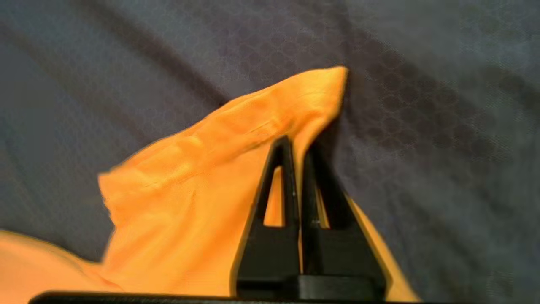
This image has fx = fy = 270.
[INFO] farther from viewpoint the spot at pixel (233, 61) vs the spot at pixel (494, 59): the spot at pixel (233, 61)
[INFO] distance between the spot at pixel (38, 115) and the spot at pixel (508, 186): 27.4 centimeters
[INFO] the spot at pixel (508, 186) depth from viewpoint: 9.2 centimeters
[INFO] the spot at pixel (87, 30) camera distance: 17.2 centimeters
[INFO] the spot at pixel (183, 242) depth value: 13.4 centimeters
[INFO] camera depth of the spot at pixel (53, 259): 17.9 centimeters
